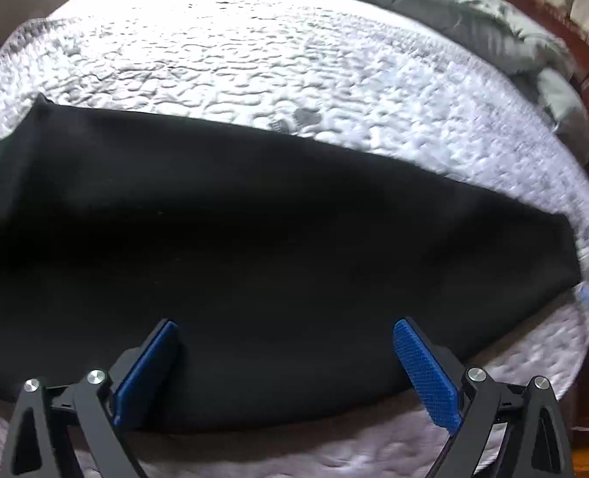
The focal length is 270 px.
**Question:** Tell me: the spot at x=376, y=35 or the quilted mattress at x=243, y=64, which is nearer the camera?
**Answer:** It's the quilted mattress at x=243, y=64.

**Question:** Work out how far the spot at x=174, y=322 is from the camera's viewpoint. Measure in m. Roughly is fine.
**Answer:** The depth is 0.13 m.

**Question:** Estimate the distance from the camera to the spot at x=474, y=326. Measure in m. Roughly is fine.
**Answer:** About 0.16 m.

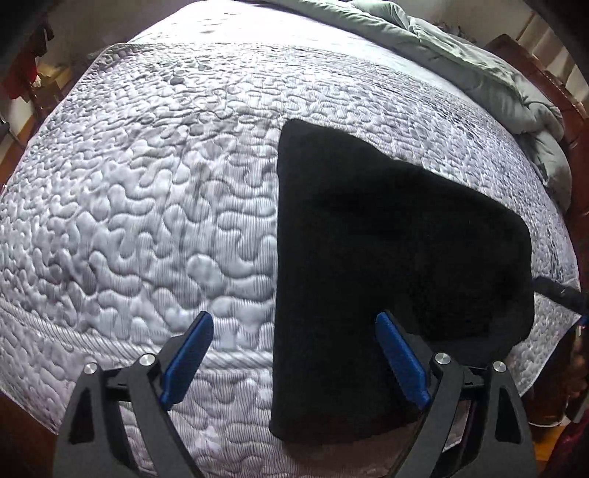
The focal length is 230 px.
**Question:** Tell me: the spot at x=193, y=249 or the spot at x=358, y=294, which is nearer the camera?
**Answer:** It's the spot at x=358, y=294.

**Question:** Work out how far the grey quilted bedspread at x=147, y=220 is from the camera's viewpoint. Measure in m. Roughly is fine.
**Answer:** The depth is 0.16 m.

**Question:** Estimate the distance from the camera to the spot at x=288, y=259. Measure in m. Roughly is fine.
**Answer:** About 0.13 m.

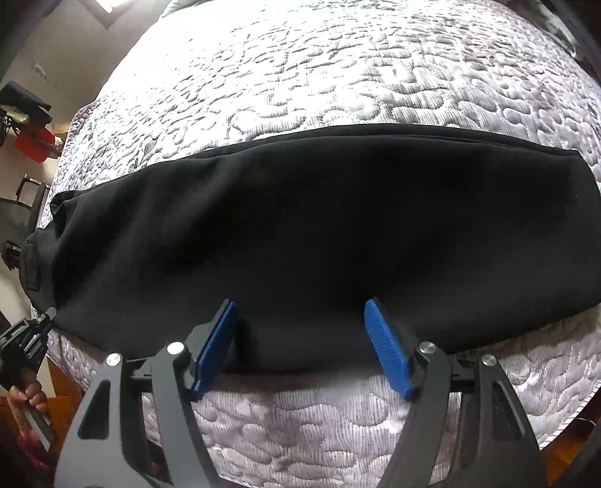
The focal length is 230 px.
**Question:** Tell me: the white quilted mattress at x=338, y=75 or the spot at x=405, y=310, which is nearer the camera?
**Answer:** It's the spot at x=405, y=310.

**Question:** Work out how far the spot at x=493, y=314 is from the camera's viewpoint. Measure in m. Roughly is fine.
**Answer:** The depth is 0.09 m.

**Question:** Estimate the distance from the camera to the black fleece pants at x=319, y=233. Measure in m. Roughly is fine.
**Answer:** About 0.12 m.

